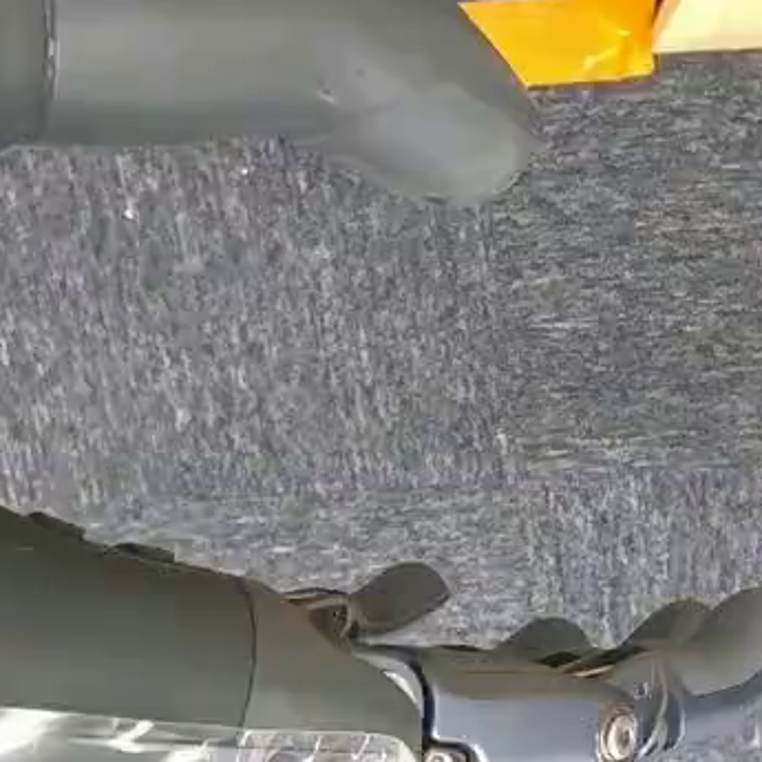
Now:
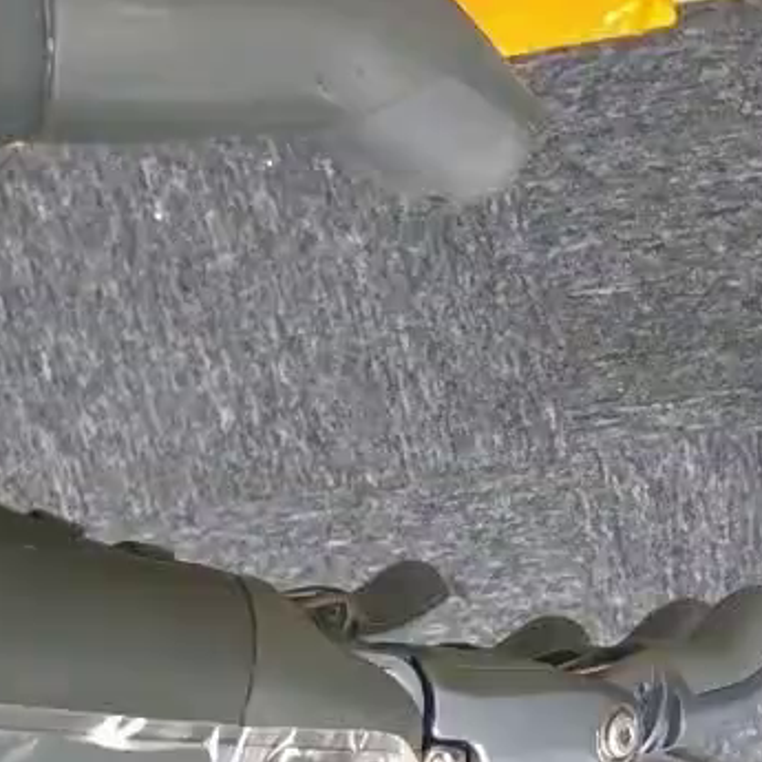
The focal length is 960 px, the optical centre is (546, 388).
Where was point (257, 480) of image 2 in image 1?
[207, 481]
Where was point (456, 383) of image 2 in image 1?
[411, 402]
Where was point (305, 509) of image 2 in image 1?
[254, 513]
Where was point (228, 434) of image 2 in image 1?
[182, 433]
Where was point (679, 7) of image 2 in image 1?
[657, 58]
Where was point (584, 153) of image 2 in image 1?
[554, 190]
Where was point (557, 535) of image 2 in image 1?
[499, 558]
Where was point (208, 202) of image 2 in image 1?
[180, 204]
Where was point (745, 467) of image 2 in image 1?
[687, 506]
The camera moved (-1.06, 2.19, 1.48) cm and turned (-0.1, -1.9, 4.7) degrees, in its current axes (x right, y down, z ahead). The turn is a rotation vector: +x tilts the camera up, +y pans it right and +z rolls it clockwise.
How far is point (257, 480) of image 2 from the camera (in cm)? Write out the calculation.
Same point in image 1: (207, 481)
Lens distortion: small
With the camera's turn undone = (207, 481) rotated by (0.1, 1.9, -4.7) degrees = (251, 504)
Disparity in y = 504 − 480 = 24 px
Pixels from centre = 504 − 388 = 116 px
Depth = (focal length × move down − pixels from centre × move ahead) ÷ disparity = (960 × 2.19 − 116 × 1.48) ÷ 24 = (2102.4 − 171.68) ÷ 24 = 1930.72 ÷ 24 = 80.4 cm
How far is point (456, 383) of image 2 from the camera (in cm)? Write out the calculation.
Same point in image 1: (411, 402)
Lens distortion: small
With the camera's turn undone = (411, 402) rotated by (0.1, 1.9, -4.7) degrees = (445, 410)
Disparity in y = 410 − 383 = 27 px
Pixels from centre = 410 − 388 = 22 px
Depth = (focal length × move down − pixels from centre × move ahead) ÷ disparity = (960 × 2.19 − 22 × 1.48) ÷ 27 = (2102.4 − 32.56) ÷ 27 = 2069.84 ÷ 27 = 76.7 cm
